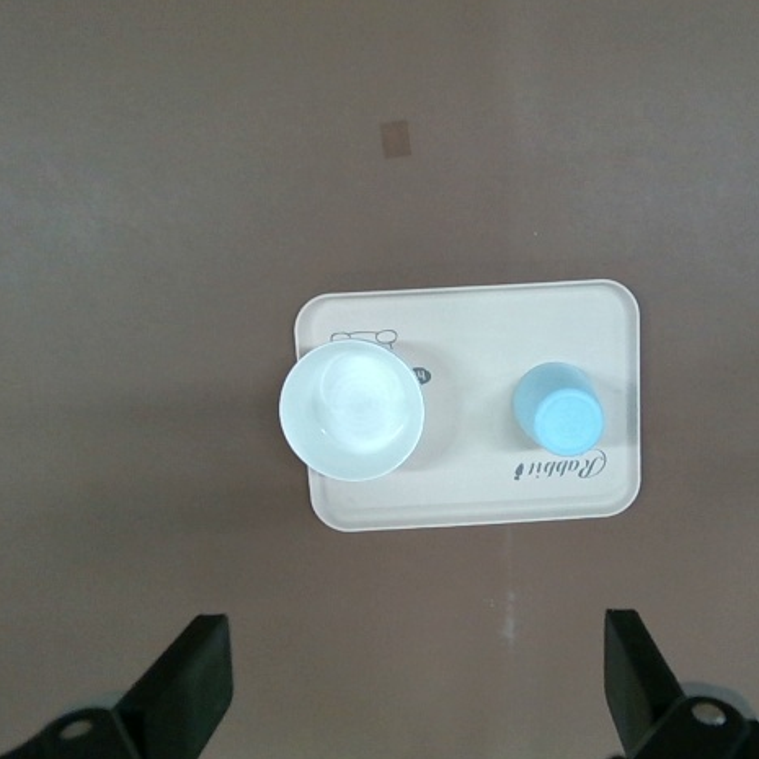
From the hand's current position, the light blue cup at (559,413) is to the right.
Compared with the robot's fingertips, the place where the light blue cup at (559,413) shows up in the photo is higher.
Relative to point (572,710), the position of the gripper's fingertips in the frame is higher.
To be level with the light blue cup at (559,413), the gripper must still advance 32.4 cm.
